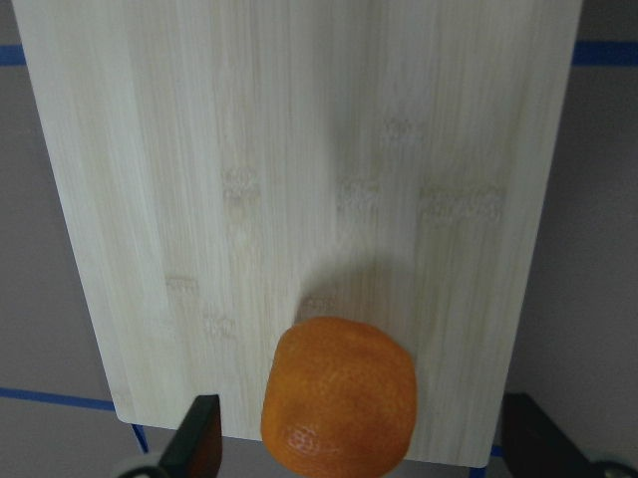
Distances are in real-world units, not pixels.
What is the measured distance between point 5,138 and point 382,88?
19.9cm

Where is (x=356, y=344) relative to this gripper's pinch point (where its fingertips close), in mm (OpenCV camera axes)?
(4, -10, 54)

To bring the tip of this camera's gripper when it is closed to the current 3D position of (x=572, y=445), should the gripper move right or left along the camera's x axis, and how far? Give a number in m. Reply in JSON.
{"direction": "right", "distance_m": 0.049}

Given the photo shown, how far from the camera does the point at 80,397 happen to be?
0.329 m

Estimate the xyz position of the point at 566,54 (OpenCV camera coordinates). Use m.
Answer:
(0.095, -0.072, 0.179)

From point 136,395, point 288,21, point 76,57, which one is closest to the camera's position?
point 288,21

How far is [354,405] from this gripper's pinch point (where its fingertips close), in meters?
0.039

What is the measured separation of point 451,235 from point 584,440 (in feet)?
0.550

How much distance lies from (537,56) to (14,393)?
0.395 meters

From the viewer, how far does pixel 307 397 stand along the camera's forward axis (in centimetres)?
19.9

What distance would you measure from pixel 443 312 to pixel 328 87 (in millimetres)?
125

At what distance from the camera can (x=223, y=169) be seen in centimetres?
22.0

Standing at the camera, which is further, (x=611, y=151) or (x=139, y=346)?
(x=139, y=346)

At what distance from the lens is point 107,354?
28.8cm

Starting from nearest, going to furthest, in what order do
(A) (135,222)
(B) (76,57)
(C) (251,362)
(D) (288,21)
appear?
(D) (288,21), (B) (76,57), (A) (135,222), (C) (251,362)

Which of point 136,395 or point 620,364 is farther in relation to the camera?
point 136,395

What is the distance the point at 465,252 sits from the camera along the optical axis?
0.722 ft

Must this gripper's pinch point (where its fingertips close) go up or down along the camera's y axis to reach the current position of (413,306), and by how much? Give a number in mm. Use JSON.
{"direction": "up", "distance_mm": 24}

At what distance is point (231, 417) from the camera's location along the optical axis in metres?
0.295

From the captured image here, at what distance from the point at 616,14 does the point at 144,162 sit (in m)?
0.214

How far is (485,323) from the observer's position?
23.6 cm

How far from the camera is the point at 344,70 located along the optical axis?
19.2 centimetres

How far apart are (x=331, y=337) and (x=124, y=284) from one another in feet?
0.413

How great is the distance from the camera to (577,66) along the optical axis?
19.0 cm

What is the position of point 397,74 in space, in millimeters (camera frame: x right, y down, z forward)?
(31, -68, 190)

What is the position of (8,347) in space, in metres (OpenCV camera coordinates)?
(-0.215, 0.073, 0.315)
